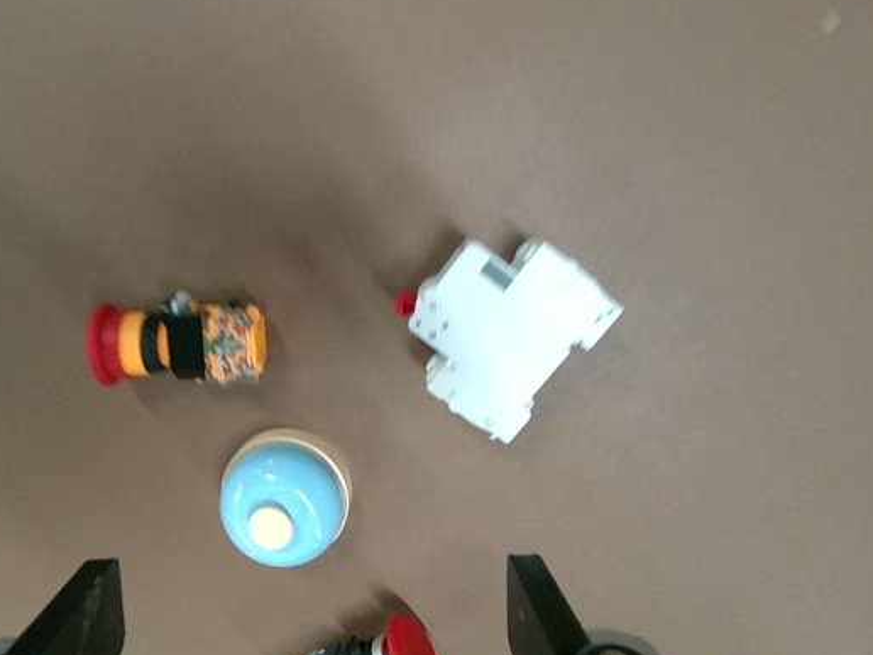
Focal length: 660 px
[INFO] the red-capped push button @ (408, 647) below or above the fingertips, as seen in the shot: Below
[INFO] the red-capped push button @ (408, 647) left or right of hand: Right
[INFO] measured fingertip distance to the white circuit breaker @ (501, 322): 14.0 centimetres
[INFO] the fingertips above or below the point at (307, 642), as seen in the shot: Above
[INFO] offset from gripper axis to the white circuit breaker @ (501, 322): 7.1 centimetres to the right, 5.0 centimetres up
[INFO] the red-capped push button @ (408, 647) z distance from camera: 31.1 centimetres
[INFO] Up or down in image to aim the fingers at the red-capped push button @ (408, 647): Down
